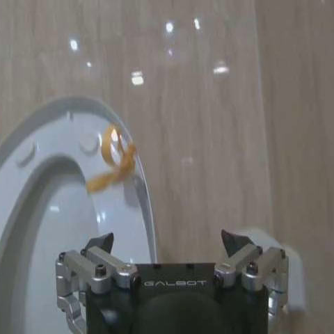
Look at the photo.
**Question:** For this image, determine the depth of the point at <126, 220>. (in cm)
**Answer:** 35.6 centimetres

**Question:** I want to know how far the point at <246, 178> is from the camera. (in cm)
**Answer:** 66.2 centimetres

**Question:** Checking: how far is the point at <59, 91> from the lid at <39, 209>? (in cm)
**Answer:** 41.4 centimetres

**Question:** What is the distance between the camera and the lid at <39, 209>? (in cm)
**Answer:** 42.0 centimetres

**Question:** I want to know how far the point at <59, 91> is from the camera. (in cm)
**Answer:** 73.3 centimetres

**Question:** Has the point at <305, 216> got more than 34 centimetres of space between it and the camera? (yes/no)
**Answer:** yes

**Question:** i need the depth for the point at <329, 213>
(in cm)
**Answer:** 40.2 centimetres

